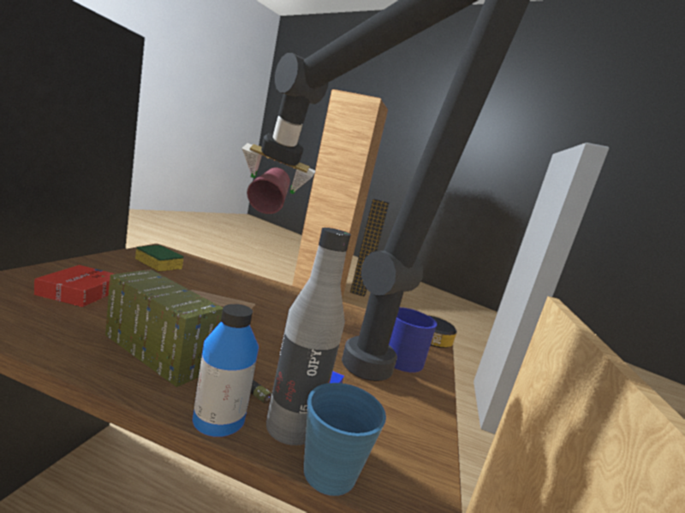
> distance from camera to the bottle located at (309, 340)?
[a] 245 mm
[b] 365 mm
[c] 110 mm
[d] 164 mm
b
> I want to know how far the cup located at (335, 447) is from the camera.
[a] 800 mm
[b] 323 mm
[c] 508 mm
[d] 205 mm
b
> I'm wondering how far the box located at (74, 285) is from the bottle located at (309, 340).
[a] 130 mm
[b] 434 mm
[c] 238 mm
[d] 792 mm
b
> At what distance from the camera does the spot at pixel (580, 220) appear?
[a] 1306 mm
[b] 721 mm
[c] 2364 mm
a
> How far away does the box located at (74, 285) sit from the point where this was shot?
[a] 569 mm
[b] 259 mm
a
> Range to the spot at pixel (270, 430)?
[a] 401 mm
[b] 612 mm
a
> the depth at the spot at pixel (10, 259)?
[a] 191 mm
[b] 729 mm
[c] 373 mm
b
